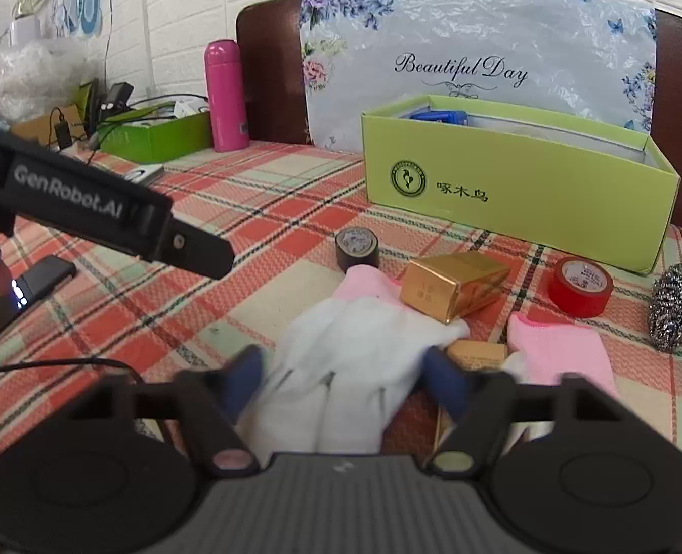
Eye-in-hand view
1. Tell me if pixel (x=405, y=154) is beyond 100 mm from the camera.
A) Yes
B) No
A)
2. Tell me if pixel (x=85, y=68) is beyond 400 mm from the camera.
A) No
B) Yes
B)
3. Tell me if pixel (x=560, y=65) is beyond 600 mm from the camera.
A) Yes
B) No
B)
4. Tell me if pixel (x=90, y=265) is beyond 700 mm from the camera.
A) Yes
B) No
B)
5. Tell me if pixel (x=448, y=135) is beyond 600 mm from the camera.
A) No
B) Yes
A)
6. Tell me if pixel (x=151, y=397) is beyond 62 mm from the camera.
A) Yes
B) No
A)
